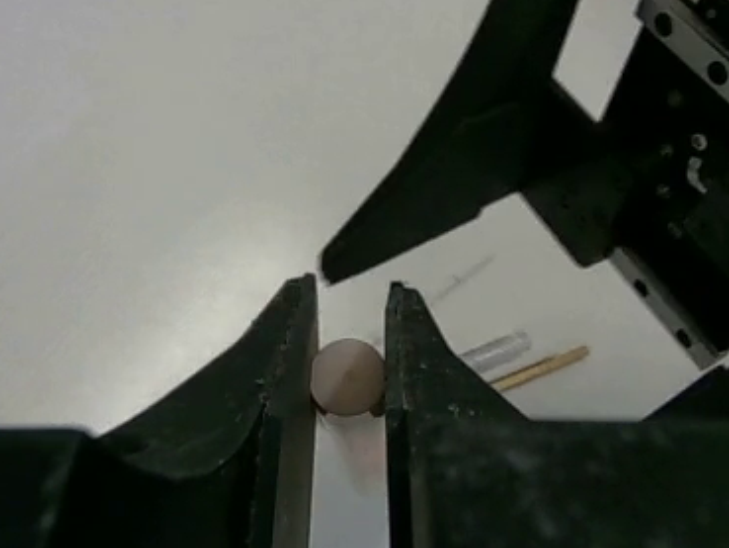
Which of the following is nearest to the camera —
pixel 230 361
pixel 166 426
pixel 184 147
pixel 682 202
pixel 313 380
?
pixel 166 426

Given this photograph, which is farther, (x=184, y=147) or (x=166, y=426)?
(x=184, y=147)

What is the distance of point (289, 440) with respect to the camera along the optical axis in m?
0.098

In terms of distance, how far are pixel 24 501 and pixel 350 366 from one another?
0.296ft

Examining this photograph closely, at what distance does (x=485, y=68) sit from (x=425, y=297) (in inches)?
10.95

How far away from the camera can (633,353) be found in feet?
1.762

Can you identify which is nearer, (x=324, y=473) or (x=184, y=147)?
(x=324, y=473)

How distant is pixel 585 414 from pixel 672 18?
0.353 metres

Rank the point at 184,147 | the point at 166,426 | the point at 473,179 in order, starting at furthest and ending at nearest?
1. the point at 184,147
2. the point at 473,179
3. the point at 166,426

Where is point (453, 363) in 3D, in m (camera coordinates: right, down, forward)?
(0.012, 0.011, 0.102)

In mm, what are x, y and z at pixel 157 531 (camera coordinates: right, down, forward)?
(-13, 16, 51)

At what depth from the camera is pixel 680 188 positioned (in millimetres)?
219

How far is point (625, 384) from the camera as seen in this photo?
0.524 meters

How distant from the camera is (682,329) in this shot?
23.2cm

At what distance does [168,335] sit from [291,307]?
0.306m

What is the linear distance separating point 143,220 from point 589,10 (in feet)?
1.480

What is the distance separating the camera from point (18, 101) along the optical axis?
433 millimetres

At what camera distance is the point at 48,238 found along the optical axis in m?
0.412

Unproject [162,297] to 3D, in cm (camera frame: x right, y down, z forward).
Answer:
(-10.9, 1.2, 42.5)

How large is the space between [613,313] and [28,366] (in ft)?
1.226

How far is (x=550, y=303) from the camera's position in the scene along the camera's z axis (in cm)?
52.5

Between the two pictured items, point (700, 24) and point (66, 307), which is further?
point (66, 307)

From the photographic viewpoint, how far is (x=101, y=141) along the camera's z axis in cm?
44.4
